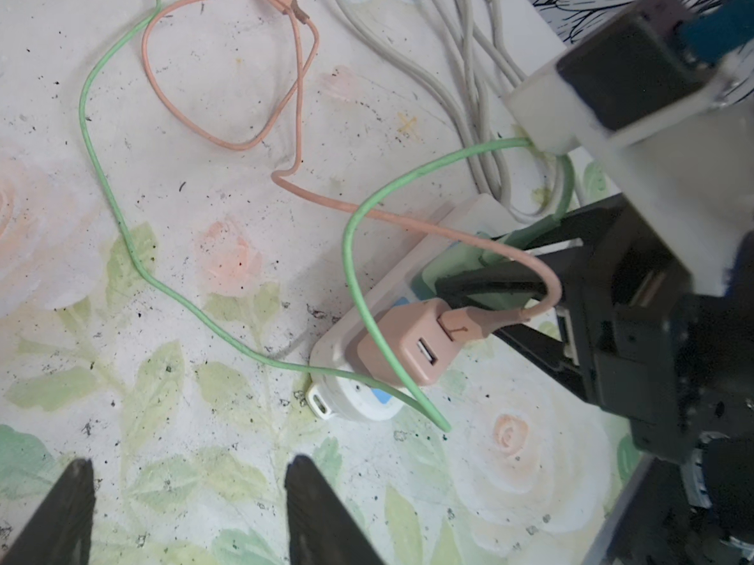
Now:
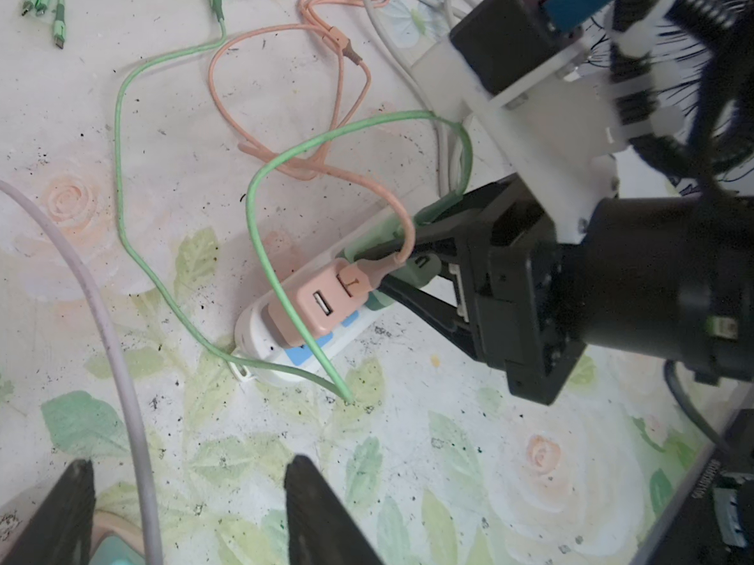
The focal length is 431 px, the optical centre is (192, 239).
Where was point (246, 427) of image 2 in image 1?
[193, 443]
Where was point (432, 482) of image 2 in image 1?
[395, 478]
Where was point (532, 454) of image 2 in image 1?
[498, 435]
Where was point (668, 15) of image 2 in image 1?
moved
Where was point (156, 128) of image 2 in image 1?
[80, 113]
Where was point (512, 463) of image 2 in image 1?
[478, 447]
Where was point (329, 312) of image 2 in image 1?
moved
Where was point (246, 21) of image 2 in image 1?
out of view
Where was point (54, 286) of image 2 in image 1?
out of view
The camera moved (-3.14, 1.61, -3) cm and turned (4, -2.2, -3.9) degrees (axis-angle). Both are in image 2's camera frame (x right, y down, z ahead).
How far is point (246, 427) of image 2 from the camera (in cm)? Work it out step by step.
Same point in image 1: (193, 443)
Lens distortion: small, but non-square pixels can throw off triangulation
Depth: about 26.1 cm
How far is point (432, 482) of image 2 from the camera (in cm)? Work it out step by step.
Same point in image 1: (395, 478)
Lens distortion: small, but non-square pixels can throw off triangulation
Depth: about 27.7 cm
